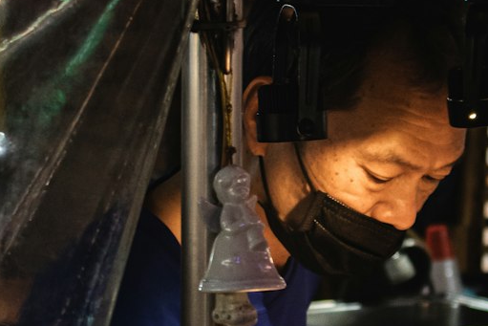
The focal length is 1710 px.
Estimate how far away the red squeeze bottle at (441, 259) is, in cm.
630.5
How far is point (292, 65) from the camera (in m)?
1.962
